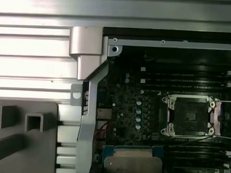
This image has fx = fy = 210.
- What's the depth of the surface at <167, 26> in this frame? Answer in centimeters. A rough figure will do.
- 39 centimeters
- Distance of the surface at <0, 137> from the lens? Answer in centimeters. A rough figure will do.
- 38 centimeters
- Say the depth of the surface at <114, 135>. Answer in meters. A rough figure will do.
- 0.35 meters
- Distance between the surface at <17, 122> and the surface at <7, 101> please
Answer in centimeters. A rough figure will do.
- 4 centimeters
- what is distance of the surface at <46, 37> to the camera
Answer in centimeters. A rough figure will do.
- 39 centimeters
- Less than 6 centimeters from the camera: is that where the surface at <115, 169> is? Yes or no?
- No
